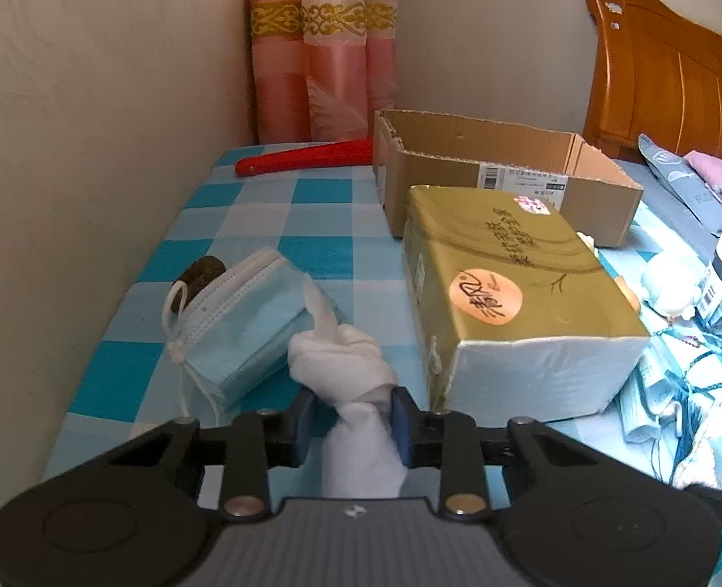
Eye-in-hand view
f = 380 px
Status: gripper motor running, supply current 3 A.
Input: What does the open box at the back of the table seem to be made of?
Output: It seems to be made of brown cardboard.
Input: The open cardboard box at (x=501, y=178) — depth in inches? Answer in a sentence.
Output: Looking through the camera, the open cardboard box at (x=501, y=178) is about 9.8 inches away.
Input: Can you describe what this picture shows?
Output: A black gripper holds a knotted white cloth over a blue and white checked surface, with a face mask, a gold and white box, an open box and a red object nearby.
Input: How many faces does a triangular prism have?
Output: A triangular prism has five faces.
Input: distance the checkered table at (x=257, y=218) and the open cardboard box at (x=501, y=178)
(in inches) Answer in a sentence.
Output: In the real scene, the checkered table at (x=257, y=218) and the open cardboard box at (x=501, y=178) are separated by 7.9 inches, point to point.
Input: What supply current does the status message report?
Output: The reported supply current is 3 A.
